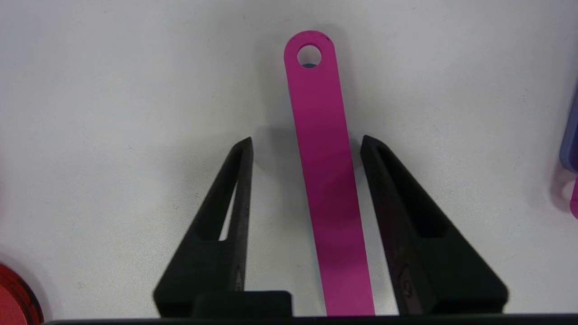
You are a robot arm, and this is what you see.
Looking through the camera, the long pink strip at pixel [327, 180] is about 4.3 inches away.
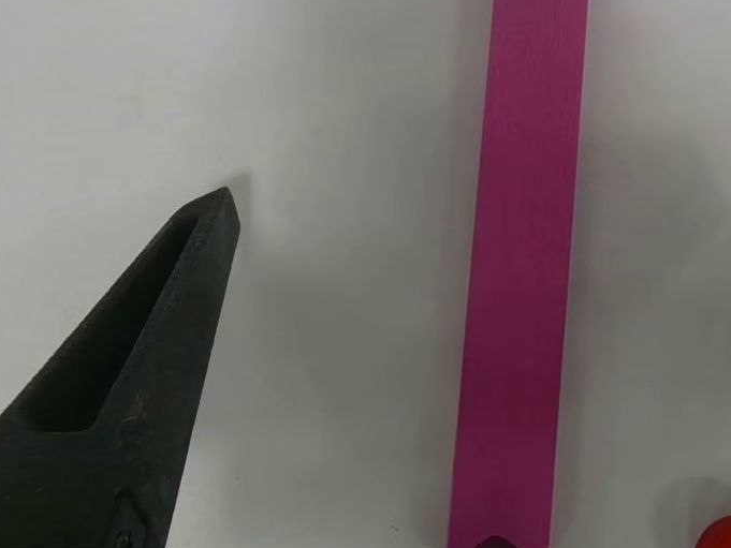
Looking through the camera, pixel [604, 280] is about 5.1 inches away.
